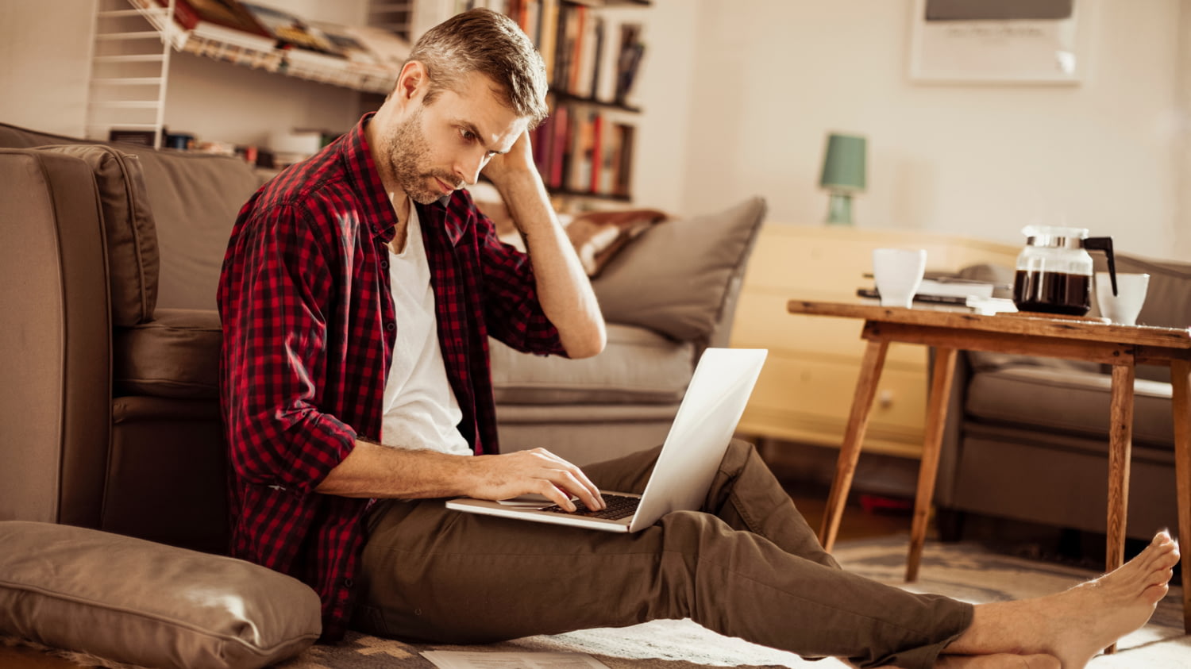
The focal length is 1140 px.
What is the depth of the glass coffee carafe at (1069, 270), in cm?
188.3
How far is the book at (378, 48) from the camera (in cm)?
321.9
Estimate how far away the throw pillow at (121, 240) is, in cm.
166.5
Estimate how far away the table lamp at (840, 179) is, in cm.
395.9
